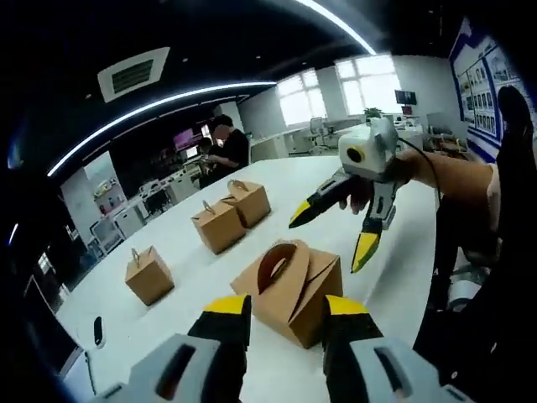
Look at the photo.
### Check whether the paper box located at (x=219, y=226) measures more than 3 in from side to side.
yes

